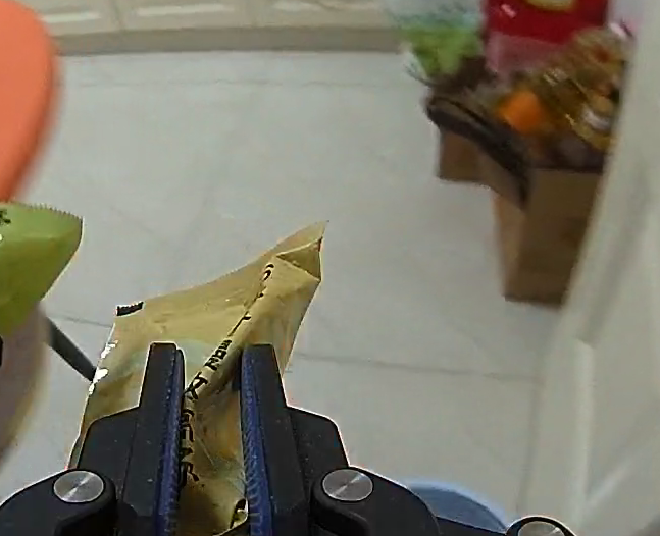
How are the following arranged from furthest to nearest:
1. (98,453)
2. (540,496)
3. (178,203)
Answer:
(178,203) → (540,496) → (98,453)

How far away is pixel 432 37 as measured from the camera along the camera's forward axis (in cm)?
143.5

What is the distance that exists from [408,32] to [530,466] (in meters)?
1.045

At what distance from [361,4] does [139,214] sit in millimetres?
793

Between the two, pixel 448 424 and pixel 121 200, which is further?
pixel 121 200

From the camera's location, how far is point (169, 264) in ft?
3.939

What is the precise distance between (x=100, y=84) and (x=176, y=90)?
10.09 inches

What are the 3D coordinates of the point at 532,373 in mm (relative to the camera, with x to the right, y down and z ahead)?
(340, 177, 1003)

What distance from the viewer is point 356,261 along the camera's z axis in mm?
1187

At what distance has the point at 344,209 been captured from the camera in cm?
127.5

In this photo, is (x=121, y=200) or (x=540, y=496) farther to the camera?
(x=121, y=200)

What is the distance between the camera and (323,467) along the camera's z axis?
92 millimetres

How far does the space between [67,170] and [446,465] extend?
108.4 centimetres

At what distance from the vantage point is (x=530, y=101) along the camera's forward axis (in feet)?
3.160

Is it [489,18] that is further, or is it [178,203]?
[178,203]

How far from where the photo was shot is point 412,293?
1.126 m

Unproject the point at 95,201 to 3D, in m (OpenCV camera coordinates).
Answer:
(-0.518, -0.145, 1.330)

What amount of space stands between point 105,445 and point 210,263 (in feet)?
3.693

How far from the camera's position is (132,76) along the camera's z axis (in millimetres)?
1670

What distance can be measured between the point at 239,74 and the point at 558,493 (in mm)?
1343

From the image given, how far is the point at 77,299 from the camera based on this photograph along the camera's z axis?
1147 mm

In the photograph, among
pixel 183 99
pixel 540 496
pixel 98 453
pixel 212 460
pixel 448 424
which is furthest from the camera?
pixel 183 99

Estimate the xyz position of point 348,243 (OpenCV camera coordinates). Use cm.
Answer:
(3.6, -4.8, 121.9)
